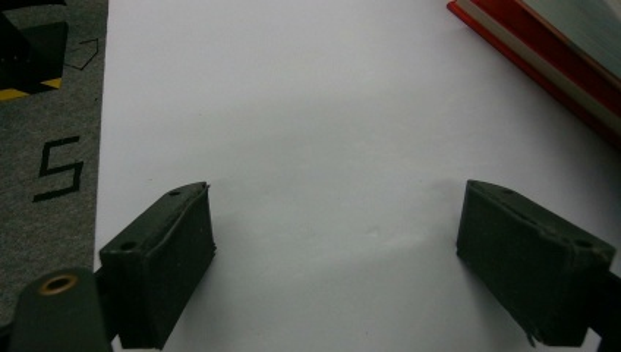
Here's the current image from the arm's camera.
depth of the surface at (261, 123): 0.12 meters.
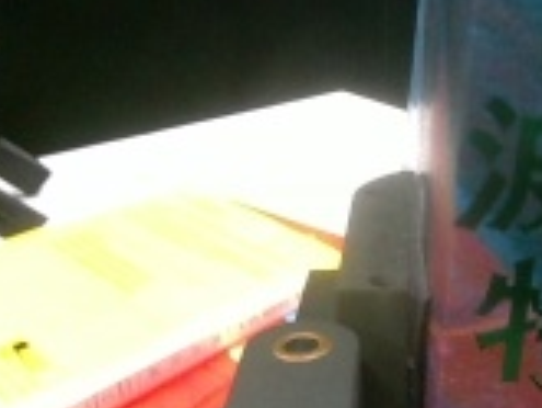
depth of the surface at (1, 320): 0.34 meters.
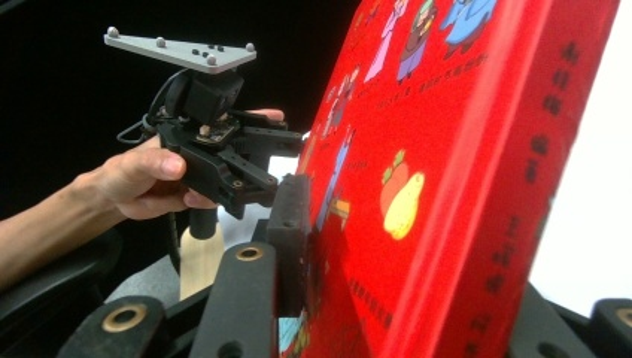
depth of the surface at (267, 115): 0.29 meters.
